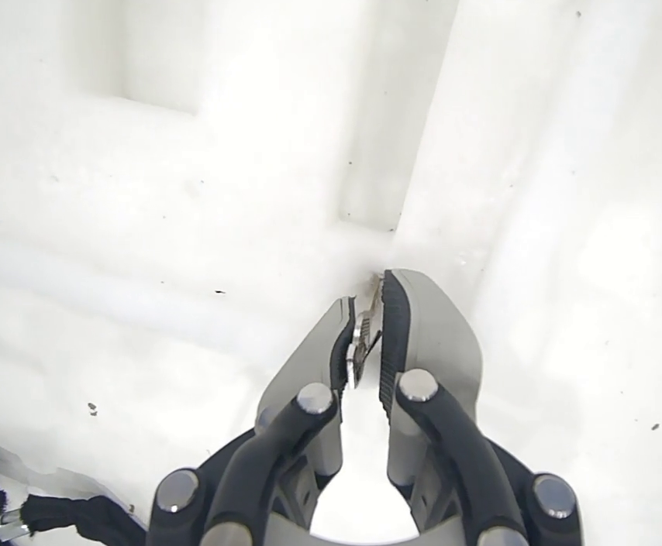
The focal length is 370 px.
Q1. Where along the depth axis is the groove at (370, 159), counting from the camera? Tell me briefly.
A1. Depth: 129 mm.

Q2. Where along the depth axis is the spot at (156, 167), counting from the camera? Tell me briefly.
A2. Depth: 144 mm.

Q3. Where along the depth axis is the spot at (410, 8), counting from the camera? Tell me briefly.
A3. Depth: 111 mm.

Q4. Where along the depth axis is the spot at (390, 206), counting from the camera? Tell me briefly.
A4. Depth: 131 mm.

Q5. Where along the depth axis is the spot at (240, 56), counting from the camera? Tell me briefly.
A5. Depth: 126 mm.

